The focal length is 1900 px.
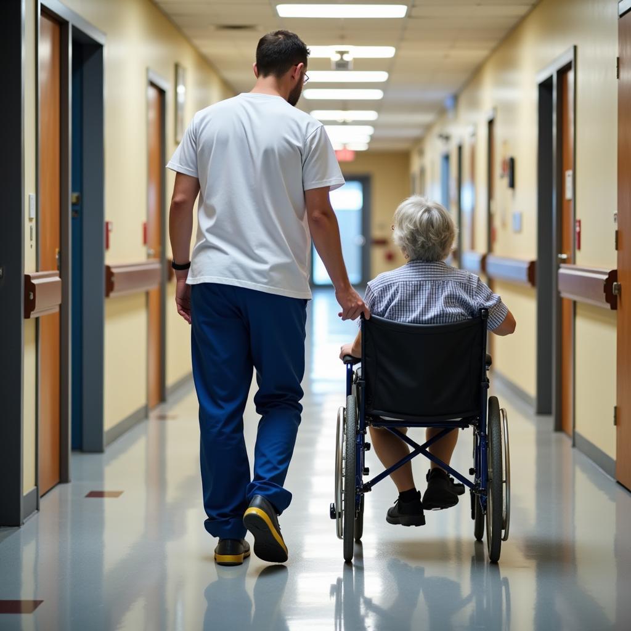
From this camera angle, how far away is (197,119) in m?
6.10

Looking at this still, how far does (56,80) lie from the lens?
8861mm

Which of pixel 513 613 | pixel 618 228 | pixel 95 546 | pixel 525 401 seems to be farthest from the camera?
pixel 525 401

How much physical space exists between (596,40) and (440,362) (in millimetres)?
4317

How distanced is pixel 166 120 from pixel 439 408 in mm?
8310

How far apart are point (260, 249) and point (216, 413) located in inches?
21.7

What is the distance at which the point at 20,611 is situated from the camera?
211 inches

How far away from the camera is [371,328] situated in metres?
5.86

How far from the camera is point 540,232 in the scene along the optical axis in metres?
12.7

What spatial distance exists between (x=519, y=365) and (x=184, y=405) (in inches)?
104

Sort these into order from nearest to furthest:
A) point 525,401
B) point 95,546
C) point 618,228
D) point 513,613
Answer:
point 513,613, point 95,546, point 618,228, point 525,401

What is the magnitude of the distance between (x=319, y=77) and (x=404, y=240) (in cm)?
1361

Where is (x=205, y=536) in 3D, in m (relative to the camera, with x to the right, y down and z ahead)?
(-0.40, 0.80, 6.89)

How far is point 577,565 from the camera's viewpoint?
246 inches

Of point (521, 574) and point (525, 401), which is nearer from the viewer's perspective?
point (521, 574)

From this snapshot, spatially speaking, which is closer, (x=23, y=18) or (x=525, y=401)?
(x=23, y=18)

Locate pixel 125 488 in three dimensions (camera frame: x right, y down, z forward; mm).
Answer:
(-841, 765, 8429)

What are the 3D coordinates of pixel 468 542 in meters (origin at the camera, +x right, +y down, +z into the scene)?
(0.54, 0.80, 6.73)

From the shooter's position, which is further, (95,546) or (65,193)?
(65,193)

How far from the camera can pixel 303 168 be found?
603 centimetres

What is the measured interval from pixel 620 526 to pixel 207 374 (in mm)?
2002

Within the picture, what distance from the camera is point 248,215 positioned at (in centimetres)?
596

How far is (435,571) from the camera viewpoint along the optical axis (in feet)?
19.9
